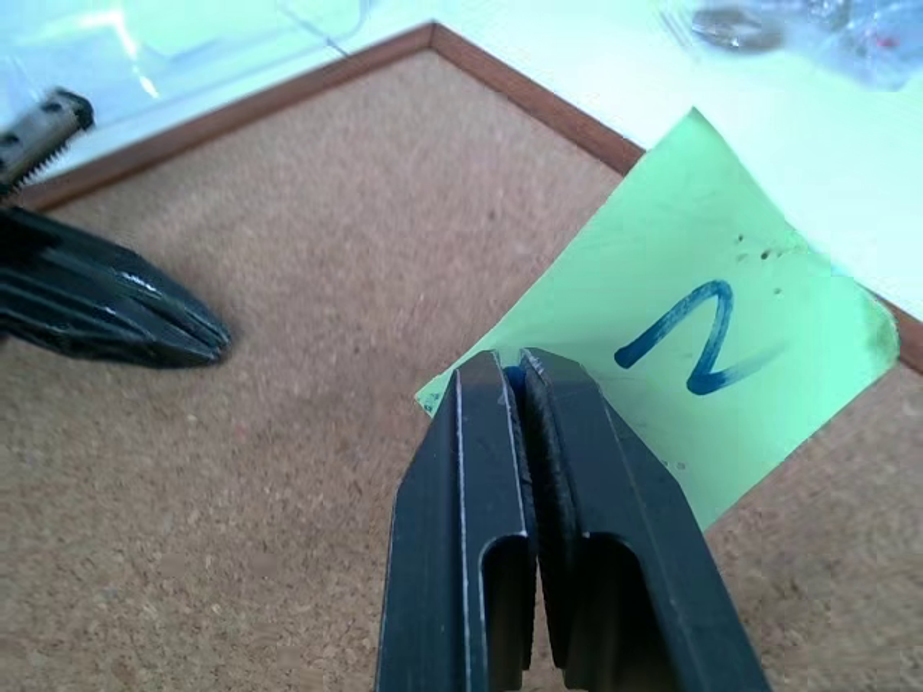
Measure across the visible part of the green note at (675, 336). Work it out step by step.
Real span ≈ 5.4 cm
Edges: (577, 235), (788, 454)
Span in the image = √((788 - 577)² + (454 - 235)²) = 304 px
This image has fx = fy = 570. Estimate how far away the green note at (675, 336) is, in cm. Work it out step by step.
Distance from the camera = focal length · real span / span in the image = 570 · 5.4 / 304 = 10.1 cm
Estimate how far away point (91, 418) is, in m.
0.17
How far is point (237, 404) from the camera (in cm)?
17.1
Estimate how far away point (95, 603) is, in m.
0.14
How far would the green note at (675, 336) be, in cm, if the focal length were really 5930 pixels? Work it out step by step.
Distance from the camera = focal length · real span / span in the image = 5930 · 5.4 / 304 = 105.3 cm
